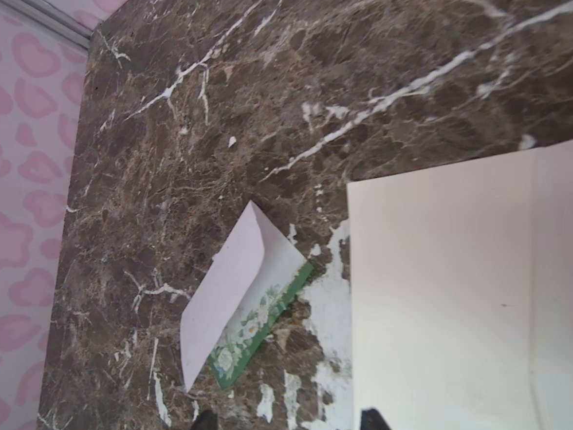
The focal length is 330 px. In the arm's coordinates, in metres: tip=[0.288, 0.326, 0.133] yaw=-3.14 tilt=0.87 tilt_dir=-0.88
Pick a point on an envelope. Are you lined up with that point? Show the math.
Envelope: at (218, 334)
Going straight down, the gripper lands at: (409, 336)
Error right in the image ≈ -0.118 m
Error up in the image ≈ -0.005 m
Image right, in the arm's axes = (cos(yaw), sin(yaw)) = (cos(-3.14), sin(-3.14)) = (-1.000, -0.002)
Image up, in the arm's axes = (-sin(yaw), cos(yaw)) = (0.002, -1.000)
Move = error right × image right + error up × image up = -0.118 × (-1.000, -0.002) + (-0.005) × (0.002, -1.000) = (0.118, 0.005) m
Target = tip + move = (0.288, 0.326) + (0.118, 0.005) = (0.406, 0.331) m
Length of the move = √(0.118² + 0.005²) = 0.118 m
Lined up (within 0.02 m)? 0.118 ≥ 0.02, so no
